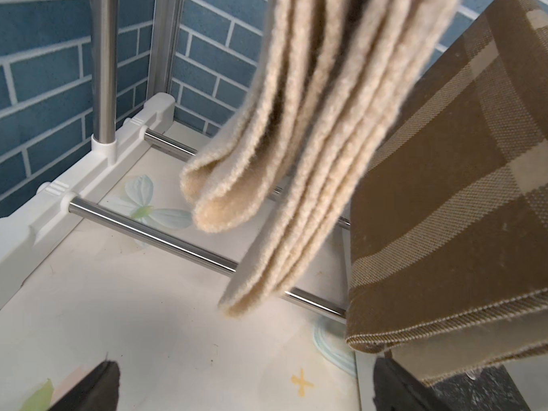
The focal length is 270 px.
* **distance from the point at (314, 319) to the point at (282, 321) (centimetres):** 4.2
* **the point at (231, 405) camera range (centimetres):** 22.5
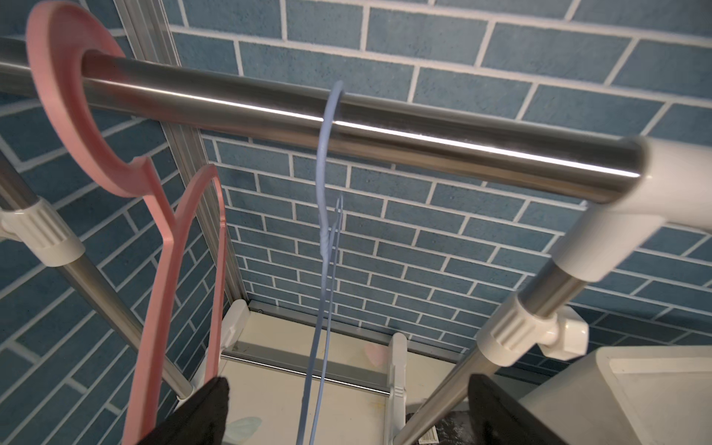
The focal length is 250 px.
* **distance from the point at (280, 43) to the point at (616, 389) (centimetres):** 52.1
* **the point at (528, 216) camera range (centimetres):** 35.5
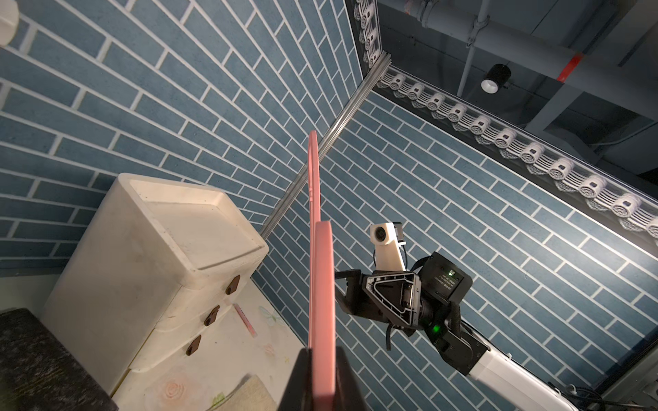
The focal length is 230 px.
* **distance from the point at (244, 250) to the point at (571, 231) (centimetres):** 86.4
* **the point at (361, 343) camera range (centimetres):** 79.3
